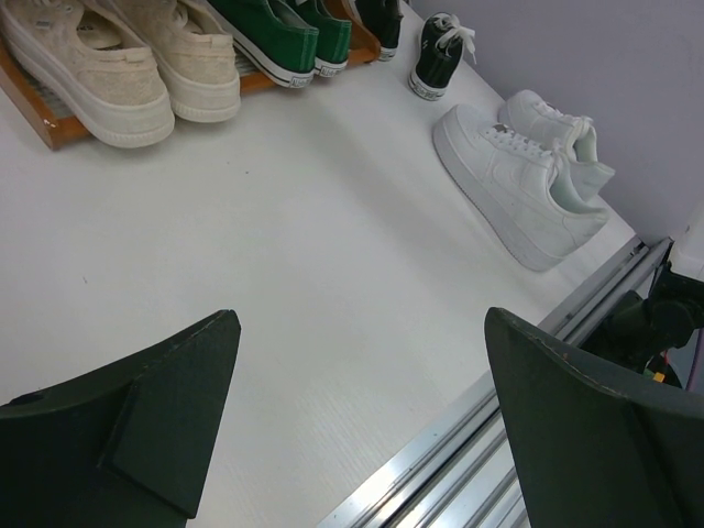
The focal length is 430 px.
What's the straight-line gap from fingertip to the white shoe located at <74, 46>? [metres]
0.388 m
